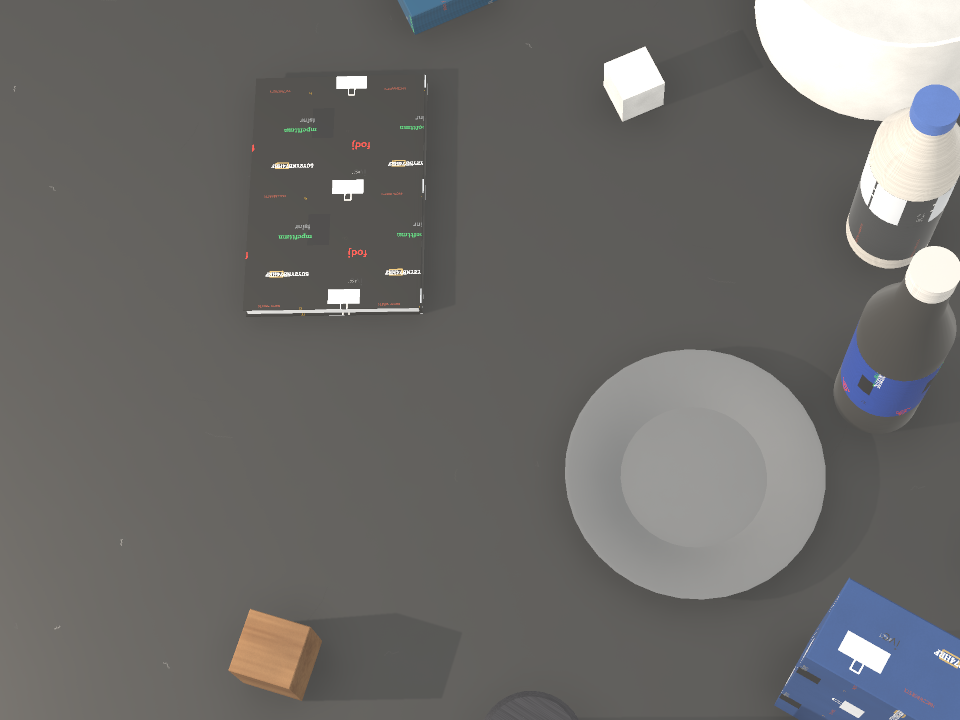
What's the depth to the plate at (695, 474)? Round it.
1.2 meters
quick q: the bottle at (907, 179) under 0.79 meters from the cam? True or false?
False
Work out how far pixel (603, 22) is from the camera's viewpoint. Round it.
1.3 meters
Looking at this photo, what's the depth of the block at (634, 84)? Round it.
1.3 meters
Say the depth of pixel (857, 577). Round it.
1.2 meters
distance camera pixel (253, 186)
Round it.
1.3 meters
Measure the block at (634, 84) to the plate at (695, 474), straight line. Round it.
0.3 meters
